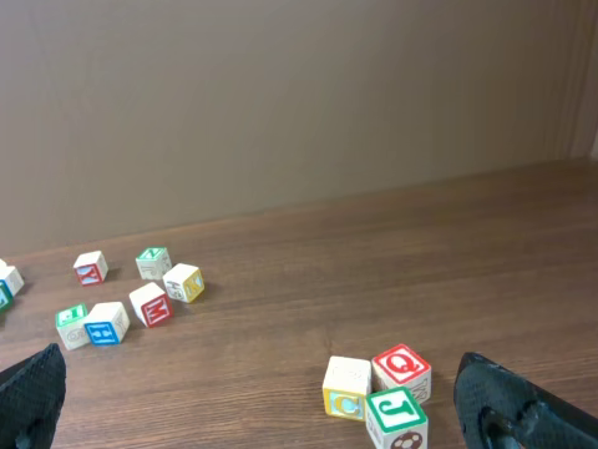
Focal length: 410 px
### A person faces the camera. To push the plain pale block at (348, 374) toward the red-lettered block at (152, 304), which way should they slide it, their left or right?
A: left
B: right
B

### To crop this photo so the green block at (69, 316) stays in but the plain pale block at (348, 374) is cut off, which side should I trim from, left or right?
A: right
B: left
A

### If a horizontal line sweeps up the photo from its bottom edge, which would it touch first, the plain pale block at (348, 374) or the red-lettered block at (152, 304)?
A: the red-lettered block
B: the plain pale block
B

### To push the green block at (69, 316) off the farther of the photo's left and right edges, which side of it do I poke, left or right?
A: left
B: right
A

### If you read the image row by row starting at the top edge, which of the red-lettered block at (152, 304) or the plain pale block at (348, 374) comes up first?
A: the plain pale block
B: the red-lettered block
B

